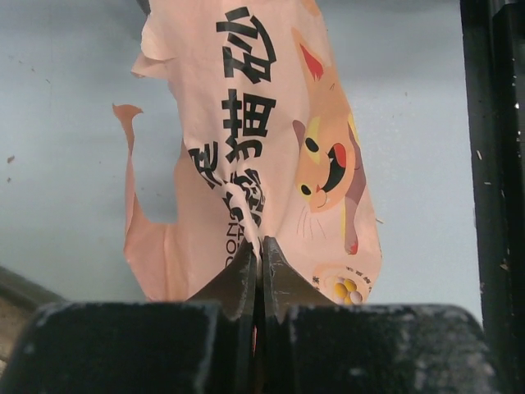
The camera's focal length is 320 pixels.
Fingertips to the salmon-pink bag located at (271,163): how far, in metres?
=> 0.034 meters
